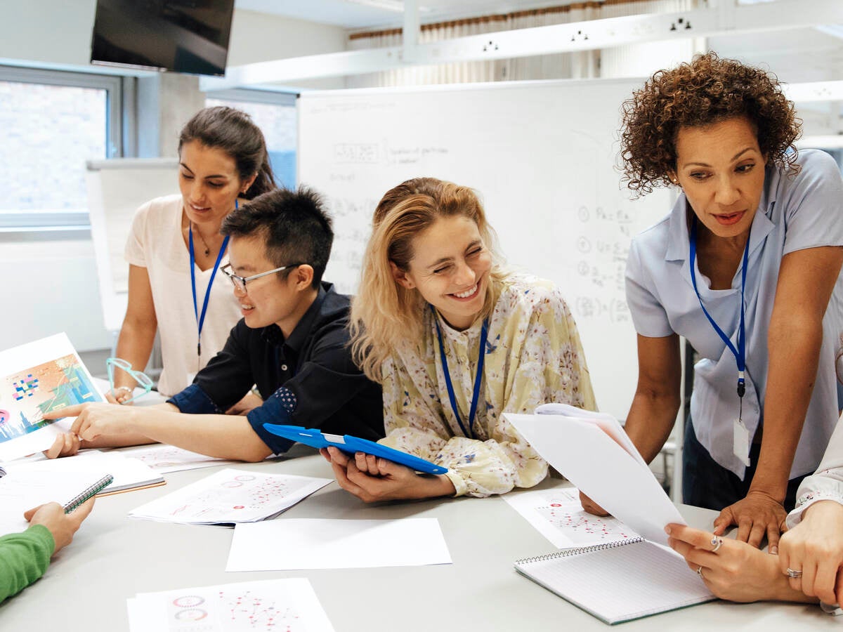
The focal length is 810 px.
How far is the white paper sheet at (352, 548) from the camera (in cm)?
128.7
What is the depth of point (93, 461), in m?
1.650
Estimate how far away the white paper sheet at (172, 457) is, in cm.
178.1
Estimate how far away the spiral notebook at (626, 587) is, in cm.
114.1
